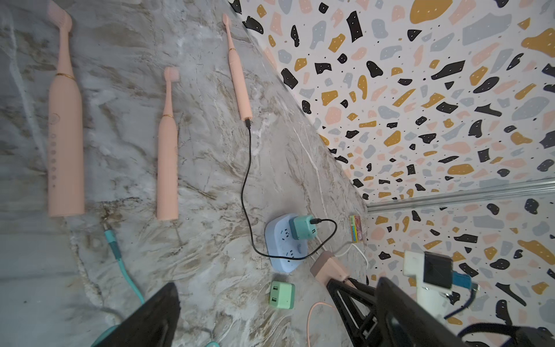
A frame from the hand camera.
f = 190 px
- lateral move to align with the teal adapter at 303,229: 5.8 cm to the right
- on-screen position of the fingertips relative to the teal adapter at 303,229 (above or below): below
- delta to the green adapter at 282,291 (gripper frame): 1.5 cm to the right, 24.6 cm down, 17.3 cm forward
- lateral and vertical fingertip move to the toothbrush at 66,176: 19.9 cm to the left, 0.7 cm up
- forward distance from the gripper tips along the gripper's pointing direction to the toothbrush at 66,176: 10.6 cm
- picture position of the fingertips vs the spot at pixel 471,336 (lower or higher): higher
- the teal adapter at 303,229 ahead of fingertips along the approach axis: 23.7 cm
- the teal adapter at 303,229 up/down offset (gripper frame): 16.4 cm down
